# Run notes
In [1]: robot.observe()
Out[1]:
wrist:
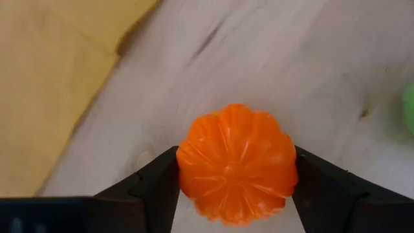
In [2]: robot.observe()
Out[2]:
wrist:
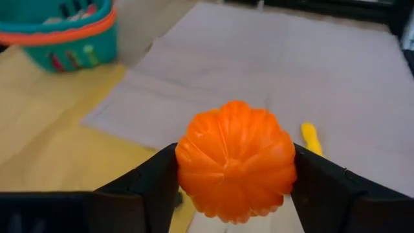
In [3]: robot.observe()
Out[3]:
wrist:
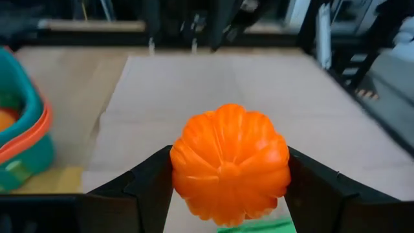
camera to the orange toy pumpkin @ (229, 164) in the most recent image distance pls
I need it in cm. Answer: approx. 7.5 centimetres
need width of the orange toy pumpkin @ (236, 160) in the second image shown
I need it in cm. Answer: approx. 4.7 centimetres
